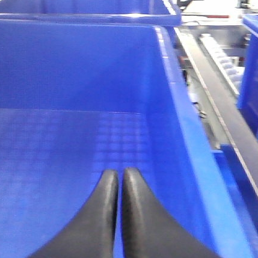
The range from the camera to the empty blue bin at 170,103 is 28.8 centimeters.
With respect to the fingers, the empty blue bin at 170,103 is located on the right.
